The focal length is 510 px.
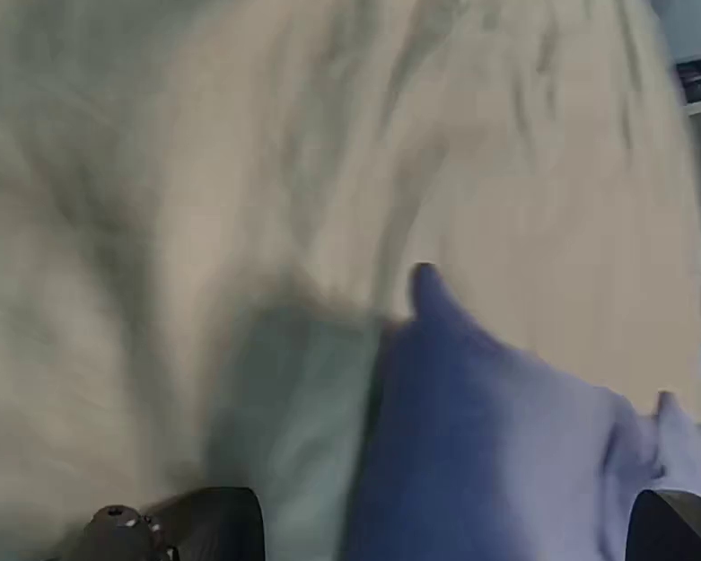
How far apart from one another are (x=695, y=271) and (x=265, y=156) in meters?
0.91

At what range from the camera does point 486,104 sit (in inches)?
7.60

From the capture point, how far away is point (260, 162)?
0.11 m

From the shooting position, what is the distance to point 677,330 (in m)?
0.56

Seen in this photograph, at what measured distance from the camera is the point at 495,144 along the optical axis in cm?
19.7

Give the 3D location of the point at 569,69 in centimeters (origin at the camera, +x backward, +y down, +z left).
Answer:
(-28.6, -13.6, -13.5)

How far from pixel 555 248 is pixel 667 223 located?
43.3 centimetres

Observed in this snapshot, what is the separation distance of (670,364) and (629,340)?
228mm

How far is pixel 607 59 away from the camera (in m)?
0.38

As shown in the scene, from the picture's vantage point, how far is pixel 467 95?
7.16 inches

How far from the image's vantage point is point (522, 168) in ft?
0.71

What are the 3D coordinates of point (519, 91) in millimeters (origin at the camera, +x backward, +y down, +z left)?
(-219, -90, -77)

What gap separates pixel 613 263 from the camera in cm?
32.3

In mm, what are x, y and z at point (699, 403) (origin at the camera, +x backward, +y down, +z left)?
(-706, 216, -577)

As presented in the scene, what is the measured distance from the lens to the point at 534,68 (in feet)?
0.78
